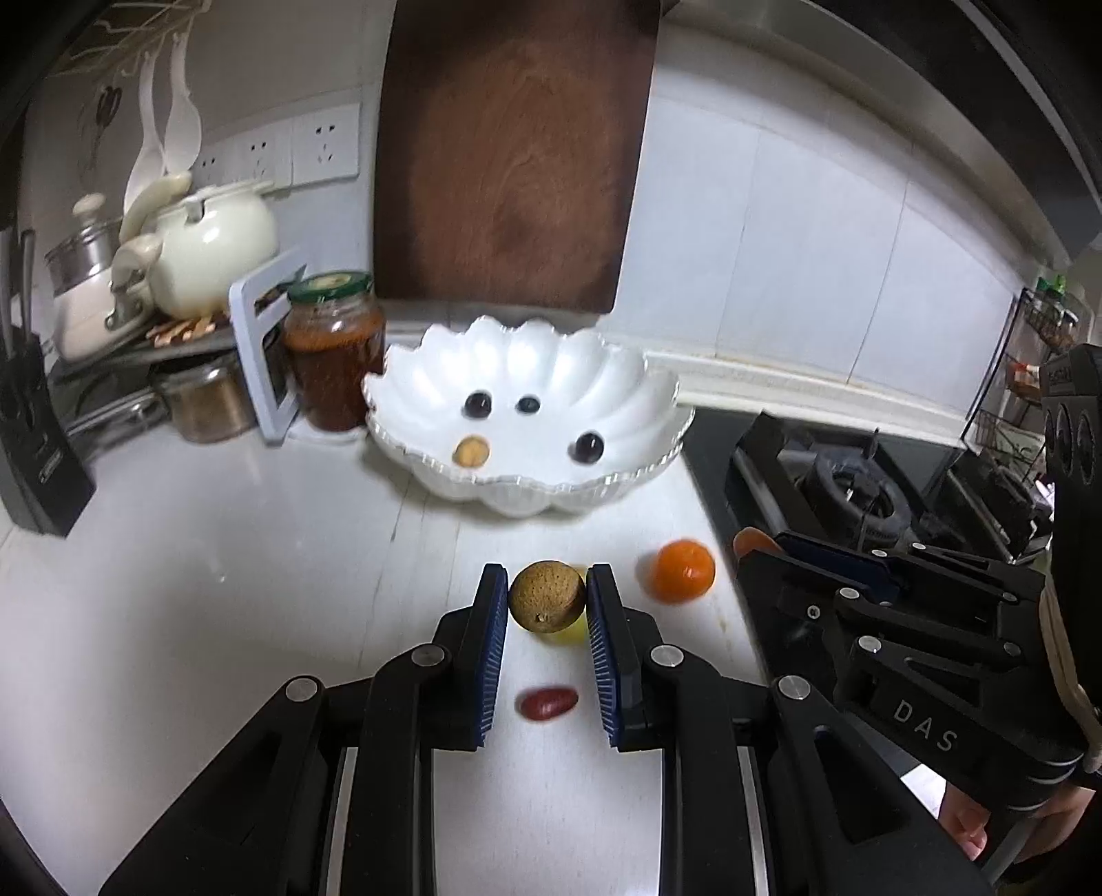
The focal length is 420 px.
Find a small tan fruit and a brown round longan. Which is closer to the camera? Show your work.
Small tan fruit: at (471, 452), depth ≈ 34.1 cm
Brown round longan: at (547, 597), depth ≈ 11.1 cm
Compare the depths: 11.1 < 34.1
Closer to the camera: brown round longan
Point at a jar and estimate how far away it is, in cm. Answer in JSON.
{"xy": [335, 349], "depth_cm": 32.4}
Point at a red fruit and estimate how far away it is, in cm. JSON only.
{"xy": [548, 704], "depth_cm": 20.2}
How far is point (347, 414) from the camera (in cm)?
37.2
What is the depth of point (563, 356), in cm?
46.8
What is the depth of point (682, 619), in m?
0.265
